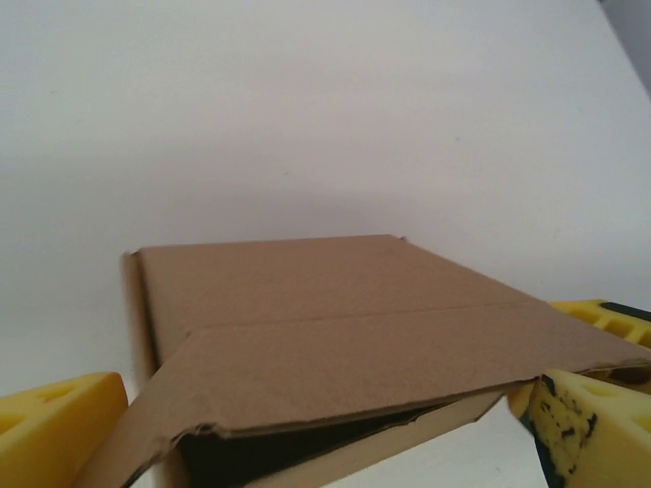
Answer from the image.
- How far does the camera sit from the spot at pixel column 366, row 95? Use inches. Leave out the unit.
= 13.7
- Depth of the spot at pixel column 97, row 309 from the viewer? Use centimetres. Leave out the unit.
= 22.0
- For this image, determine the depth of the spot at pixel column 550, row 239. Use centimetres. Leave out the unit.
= 37.1
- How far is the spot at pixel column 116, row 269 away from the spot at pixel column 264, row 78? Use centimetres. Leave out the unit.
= 18.3
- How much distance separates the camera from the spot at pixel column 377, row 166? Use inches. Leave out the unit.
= 12.8
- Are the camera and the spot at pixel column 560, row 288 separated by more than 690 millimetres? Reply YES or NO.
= NO.
